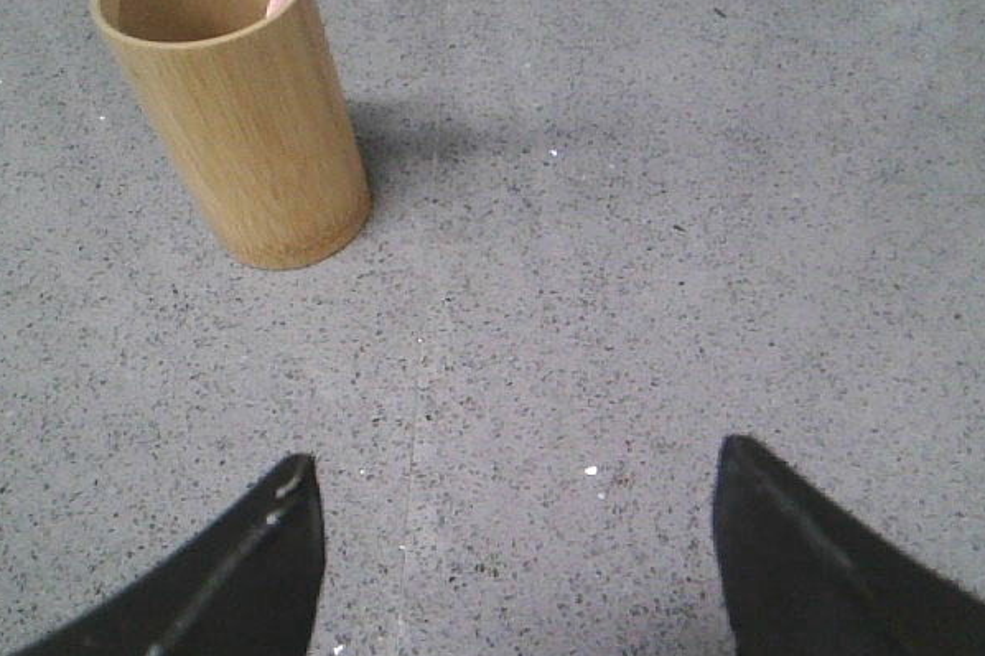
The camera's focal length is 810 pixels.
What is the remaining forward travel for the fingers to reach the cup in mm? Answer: 204
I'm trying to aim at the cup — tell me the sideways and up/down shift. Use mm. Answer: left by 104, then up by 35
